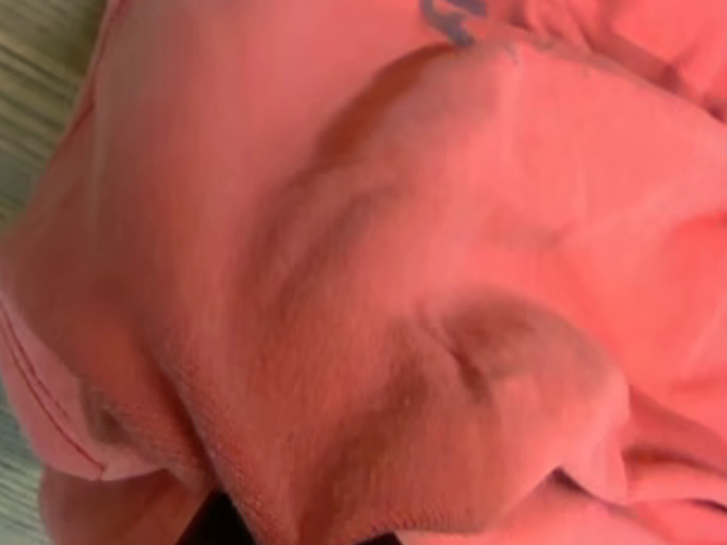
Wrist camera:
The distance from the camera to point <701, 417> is 33 centimetres.
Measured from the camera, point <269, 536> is 8 centimetres away.
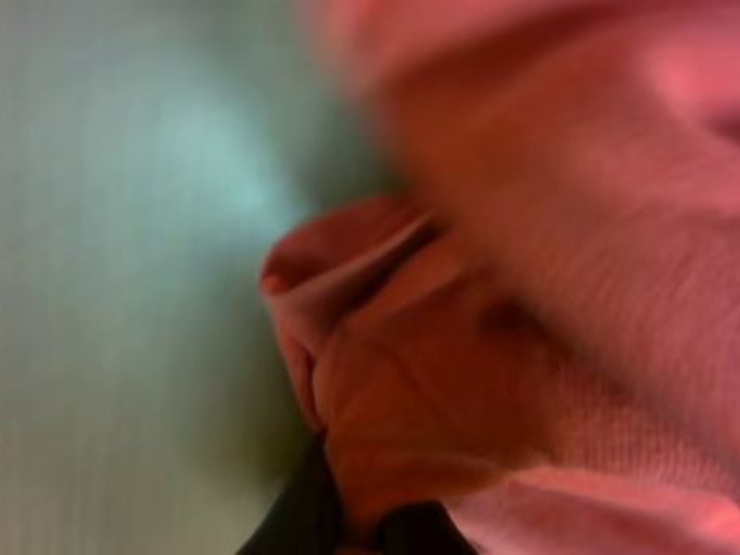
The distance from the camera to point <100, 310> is 10 centimetres.
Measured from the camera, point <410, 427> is 9 centimetres away.
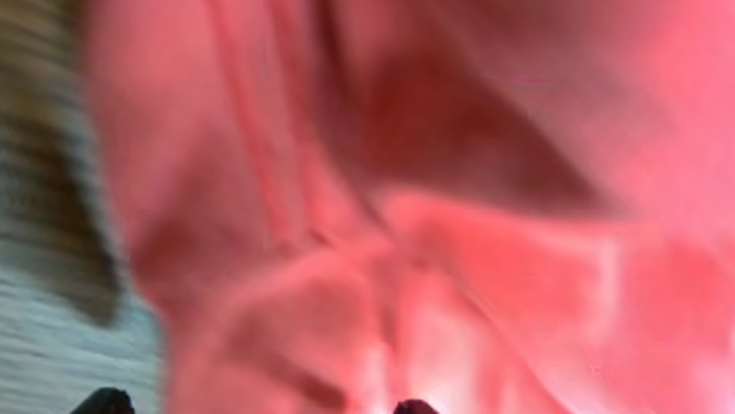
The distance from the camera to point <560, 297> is 13 centimetres.
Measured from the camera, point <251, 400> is 12 centimetres away.
